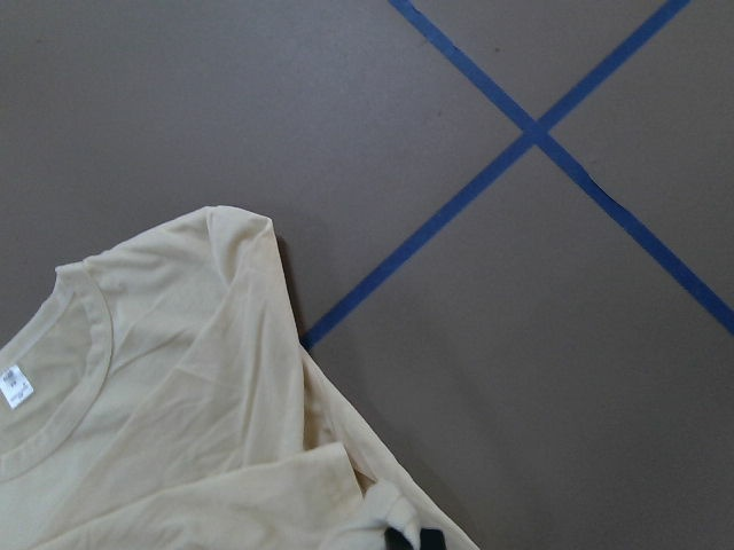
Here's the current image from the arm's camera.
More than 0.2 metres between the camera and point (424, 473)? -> yes
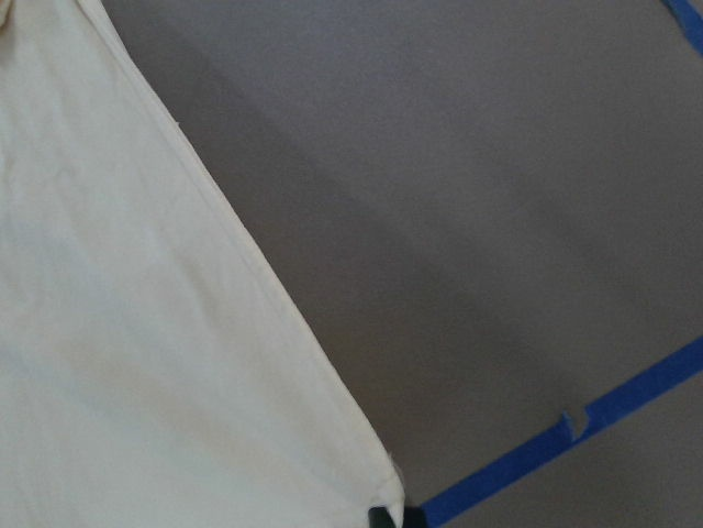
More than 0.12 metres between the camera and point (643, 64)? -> yes
